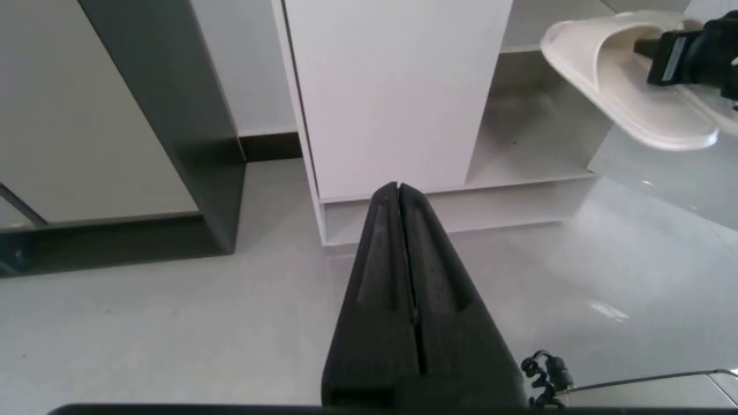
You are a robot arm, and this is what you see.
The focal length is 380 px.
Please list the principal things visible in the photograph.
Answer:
Black gripper, white cabinet, grey-and-white furniture, pale curved object, floor
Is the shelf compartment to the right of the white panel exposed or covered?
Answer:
Exposed
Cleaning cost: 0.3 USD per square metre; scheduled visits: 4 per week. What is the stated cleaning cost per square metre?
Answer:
0.3 USD
For this image, determine the depth of point (427, 108).
Answer:
49.2cm
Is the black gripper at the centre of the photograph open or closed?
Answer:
The gripper is closed.
